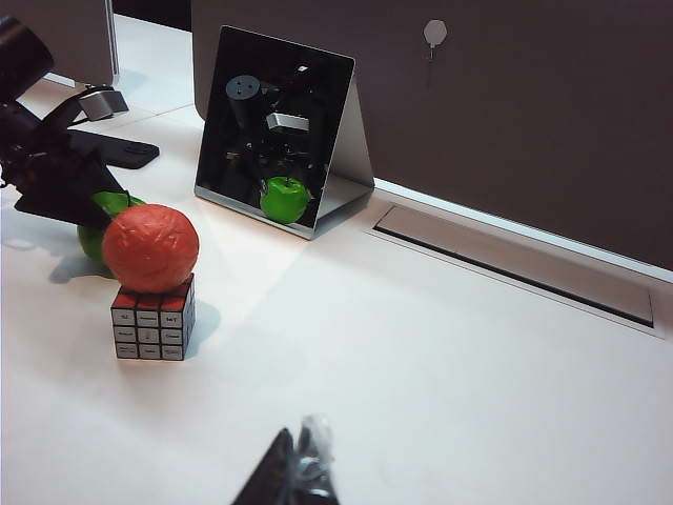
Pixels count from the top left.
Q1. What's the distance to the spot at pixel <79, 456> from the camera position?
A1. I'd estimate 13.6 inches.

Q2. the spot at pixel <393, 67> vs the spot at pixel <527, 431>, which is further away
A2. The spot at pixel <393, 67> is the farther one.

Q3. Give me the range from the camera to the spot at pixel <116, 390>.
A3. Close to 15.6 inches.

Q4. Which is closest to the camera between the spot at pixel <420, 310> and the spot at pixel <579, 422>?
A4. The spot at pixel <579, 422>.

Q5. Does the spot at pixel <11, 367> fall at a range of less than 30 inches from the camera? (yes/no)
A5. yes

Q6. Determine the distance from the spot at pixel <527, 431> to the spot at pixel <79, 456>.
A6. 14.2 inches

